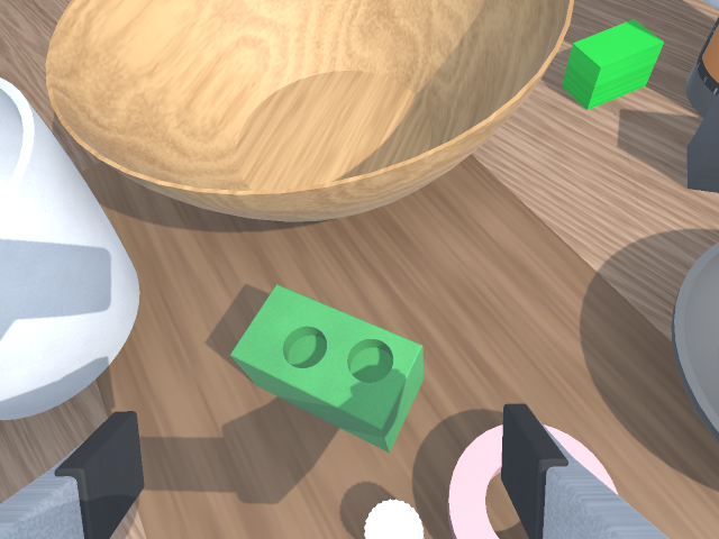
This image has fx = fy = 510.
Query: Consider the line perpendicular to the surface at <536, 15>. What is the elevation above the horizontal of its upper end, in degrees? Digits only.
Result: 26
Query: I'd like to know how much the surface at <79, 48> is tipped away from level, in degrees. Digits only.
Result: 72
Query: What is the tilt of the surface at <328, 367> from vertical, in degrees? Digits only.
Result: 90
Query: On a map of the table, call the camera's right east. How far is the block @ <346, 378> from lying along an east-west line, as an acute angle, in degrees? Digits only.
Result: 27
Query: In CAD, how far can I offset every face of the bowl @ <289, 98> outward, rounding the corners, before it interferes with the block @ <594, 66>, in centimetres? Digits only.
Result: 5
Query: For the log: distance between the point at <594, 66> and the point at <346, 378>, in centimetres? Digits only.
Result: 21
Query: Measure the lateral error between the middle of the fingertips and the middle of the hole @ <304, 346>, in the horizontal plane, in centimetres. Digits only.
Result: 5
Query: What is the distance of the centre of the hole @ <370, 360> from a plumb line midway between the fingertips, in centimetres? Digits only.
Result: 4
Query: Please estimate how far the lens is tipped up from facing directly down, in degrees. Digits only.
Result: 32
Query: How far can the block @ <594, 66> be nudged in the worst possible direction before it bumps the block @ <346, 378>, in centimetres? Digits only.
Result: 18
